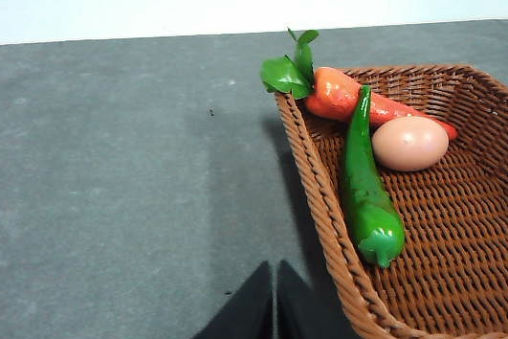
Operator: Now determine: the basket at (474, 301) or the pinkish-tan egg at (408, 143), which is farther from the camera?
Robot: The pinkish-tan egg.
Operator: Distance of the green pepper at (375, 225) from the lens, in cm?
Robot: 25.1 centimeters.
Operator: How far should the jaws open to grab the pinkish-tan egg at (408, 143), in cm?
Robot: 5.8 centimeters.
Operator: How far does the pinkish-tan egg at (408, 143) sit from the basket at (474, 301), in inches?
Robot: 5.0 inches.
